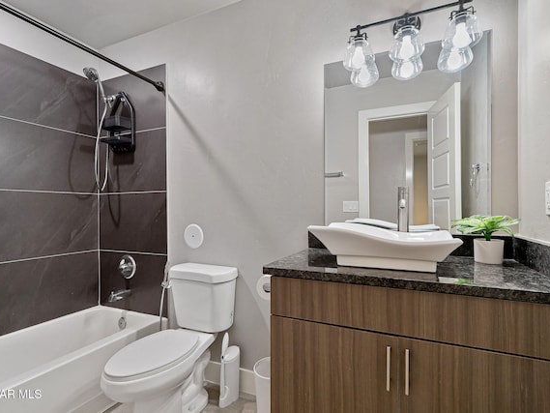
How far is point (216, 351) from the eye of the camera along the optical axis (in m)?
1.88

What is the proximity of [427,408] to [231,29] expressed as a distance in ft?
6.91

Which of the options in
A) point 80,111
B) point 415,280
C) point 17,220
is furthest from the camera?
point 80,111

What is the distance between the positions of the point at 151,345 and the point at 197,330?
0.90 ft

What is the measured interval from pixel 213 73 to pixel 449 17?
134 centimetres

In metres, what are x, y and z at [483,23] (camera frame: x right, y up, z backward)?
(0.93, 0.81, -1.23)

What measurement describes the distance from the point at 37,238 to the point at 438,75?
259cm

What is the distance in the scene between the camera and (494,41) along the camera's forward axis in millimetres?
1220

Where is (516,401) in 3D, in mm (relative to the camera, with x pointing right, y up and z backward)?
(646, -522, -737)

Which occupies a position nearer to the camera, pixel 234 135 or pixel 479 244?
pixel 479 244

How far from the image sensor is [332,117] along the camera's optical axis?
153cm

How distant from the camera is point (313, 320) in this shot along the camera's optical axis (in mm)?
981

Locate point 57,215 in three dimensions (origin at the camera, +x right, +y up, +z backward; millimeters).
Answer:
(-1541, -62, -2060)

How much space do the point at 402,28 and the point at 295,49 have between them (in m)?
0.57

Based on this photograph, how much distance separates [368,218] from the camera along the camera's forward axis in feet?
4.75

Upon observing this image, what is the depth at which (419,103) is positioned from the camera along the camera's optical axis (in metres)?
1.36

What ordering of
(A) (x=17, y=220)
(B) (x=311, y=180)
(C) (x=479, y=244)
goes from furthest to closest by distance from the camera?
(A) (x=17, y=220) → (B) (x=311, y=180) → (C) (x=479, y=244)

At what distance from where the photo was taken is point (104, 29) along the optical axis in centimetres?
208

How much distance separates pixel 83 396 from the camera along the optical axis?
5.09 feet

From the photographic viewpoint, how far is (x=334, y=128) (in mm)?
1525

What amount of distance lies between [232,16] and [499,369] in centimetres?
213

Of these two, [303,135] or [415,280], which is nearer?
[415,280]

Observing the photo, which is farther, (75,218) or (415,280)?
(75,218)
